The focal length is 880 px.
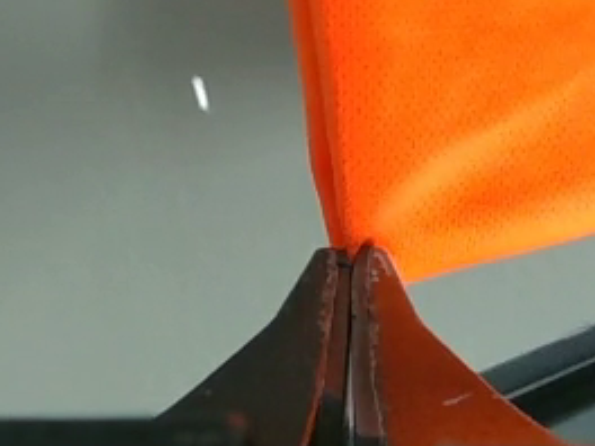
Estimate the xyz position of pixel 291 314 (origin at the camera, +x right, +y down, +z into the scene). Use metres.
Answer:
(-0.001, 0.011, 0.112)

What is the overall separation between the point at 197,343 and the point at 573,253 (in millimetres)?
126

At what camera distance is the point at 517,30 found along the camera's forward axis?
0.519 feet

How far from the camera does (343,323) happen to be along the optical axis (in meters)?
0.108

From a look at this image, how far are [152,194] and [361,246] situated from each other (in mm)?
69

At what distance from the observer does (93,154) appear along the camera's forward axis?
18.5 cm

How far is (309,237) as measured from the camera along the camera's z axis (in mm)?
224

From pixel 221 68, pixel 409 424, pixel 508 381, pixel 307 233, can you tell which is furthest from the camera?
pixel 508 381

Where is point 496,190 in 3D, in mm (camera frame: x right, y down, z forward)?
(36, -6, 157)

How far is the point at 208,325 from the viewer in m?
0.224

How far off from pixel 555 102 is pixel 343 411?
0.097 m

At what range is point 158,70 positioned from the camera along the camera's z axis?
0.182 meters

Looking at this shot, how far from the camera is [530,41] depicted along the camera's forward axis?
15.9 cm

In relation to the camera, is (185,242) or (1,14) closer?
(1,14)

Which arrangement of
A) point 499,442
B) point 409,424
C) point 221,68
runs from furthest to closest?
point 221,68 > point 409,424 > point 499,442

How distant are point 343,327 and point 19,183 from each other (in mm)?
99

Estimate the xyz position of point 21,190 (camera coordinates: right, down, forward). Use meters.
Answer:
(-0.056, -0.007, 0.182)

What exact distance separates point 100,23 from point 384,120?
0.062 meters

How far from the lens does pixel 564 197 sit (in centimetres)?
16.5

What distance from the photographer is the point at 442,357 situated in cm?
9.6

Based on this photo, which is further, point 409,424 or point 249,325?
point 249,325

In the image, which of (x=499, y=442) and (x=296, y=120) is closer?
(x=499, y=442)

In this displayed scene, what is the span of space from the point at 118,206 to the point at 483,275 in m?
0.118
